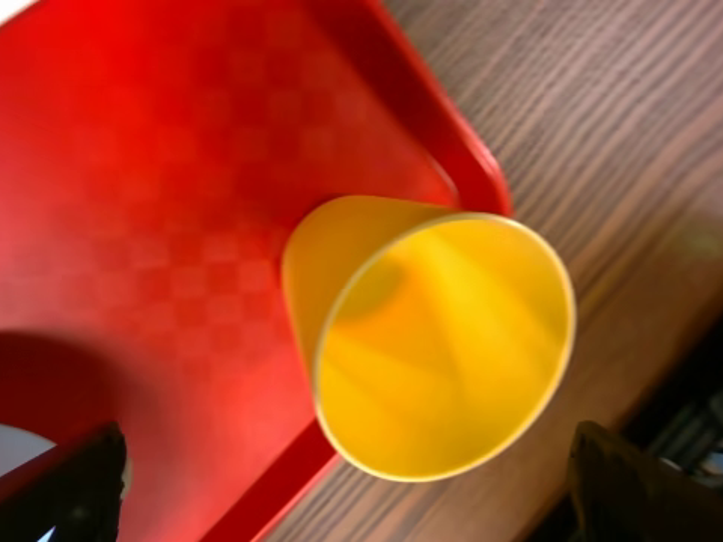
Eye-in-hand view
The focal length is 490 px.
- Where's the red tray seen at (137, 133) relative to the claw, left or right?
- Left
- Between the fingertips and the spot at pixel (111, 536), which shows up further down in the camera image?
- The spot at pixel (111, 536)
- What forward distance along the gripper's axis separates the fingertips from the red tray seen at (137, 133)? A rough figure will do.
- 93 mm
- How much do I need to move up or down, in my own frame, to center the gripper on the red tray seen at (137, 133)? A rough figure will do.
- Up: 43 mm
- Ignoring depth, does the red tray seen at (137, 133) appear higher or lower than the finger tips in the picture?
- Higher
